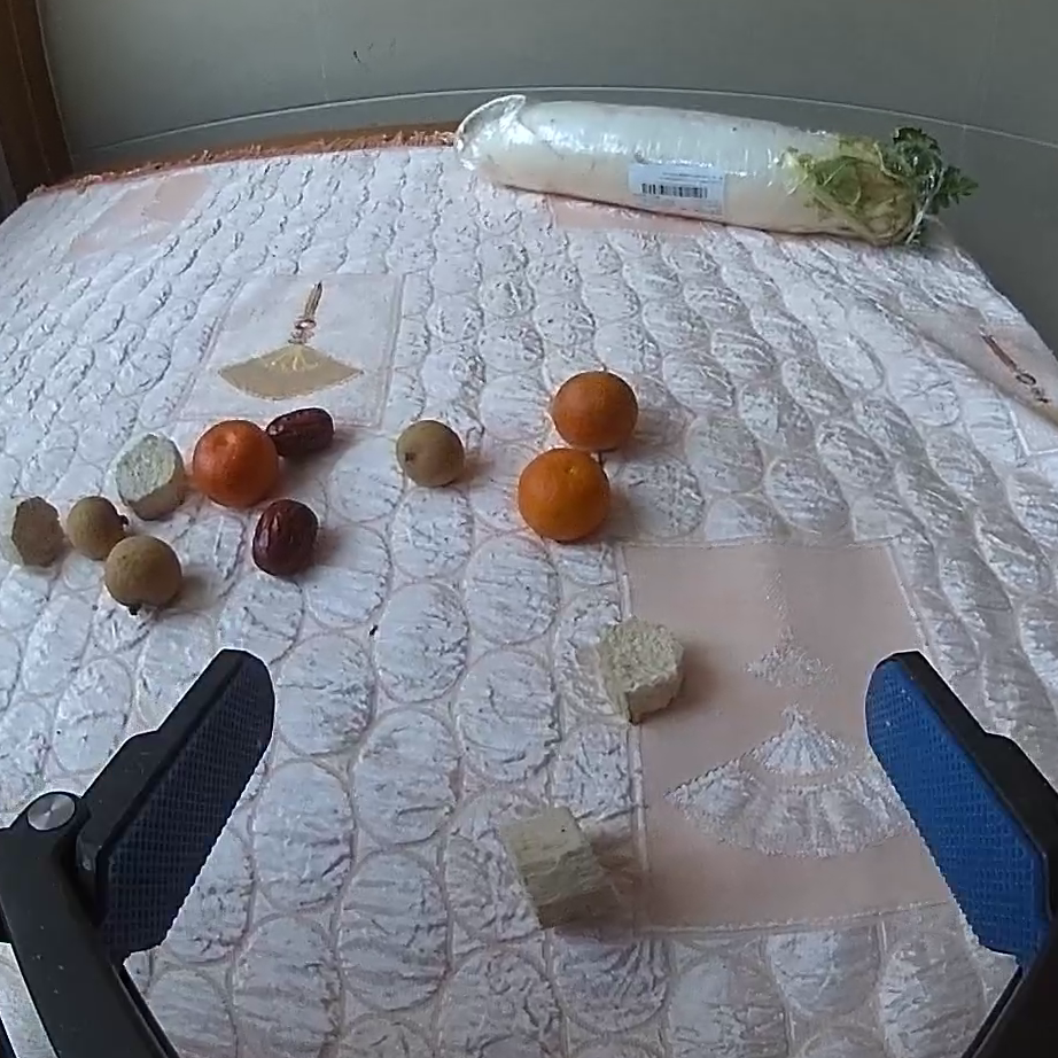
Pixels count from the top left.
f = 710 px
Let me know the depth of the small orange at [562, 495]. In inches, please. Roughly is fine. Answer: Approx. 9 in.
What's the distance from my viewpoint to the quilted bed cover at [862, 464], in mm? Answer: Approx. 274 mm.
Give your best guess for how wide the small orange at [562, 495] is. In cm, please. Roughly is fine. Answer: Approx. 3 cm.
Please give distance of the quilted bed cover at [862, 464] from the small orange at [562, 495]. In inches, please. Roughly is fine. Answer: Approx. 5 in.
